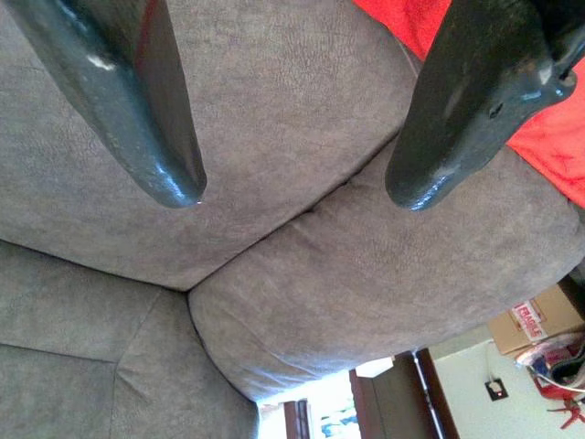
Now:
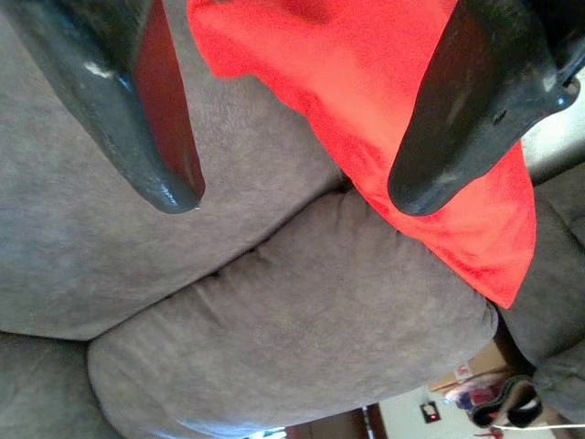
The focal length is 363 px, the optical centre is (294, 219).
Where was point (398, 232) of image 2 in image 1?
hidden
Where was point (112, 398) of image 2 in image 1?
[215, 336]
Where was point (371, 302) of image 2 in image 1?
[469, 210]
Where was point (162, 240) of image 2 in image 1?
[270, 170]
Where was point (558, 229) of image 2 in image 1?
out of view
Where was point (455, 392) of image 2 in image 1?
[529, 355]
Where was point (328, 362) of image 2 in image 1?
[426, 276]
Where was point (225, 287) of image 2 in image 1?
[323, 217]
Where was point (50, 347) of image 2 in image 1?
[160, 292]
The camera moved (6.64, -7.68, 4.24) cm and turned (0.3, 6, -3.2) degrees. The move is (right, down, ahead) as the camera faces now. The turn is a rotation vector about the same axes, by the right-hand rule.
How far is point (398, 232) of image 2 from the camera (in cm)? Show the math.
Match in image 1: hidden, so can't triangulate
Estimated depth ≈ 33.3 cm
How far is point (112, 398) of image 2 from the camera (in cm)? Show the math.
Match in image 1: (215, 336)
Lens distortion: small
Corrected for the turn = (215, 336) rotated by (-0.3, -6, 3.2) degrees = (167, 336)
Disparity in y = 336 - 398 = -62 px
Pixels from centre = 336 - 219 = 117 px
Depth = (focal length × move down - pixels from centre × move ahead) / disparity = (363 × (-7.68) - 117 × 4.24) / (-62) = (-2787.84 - 496.08) / (-62) = -3283.92 / (-62) = 53.0 cm
